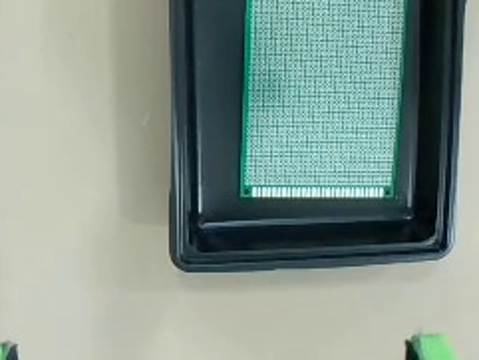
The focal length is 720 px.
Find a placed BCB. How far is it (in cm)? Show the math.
Pixel: (326, 78)
Edges: (244, 76), (401, 82)
Apparent size = √((401 - 244)² + (82 - 76)²) = 157 px
Real size ≈ 7.9 cm
Depth = focal length · real size / apparent size = 720 · 7.9 / 157 = 36.2 cm
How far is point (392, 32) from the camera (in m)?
0.34
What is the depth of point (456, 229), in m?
0.37
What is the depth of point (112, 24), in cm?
34.0
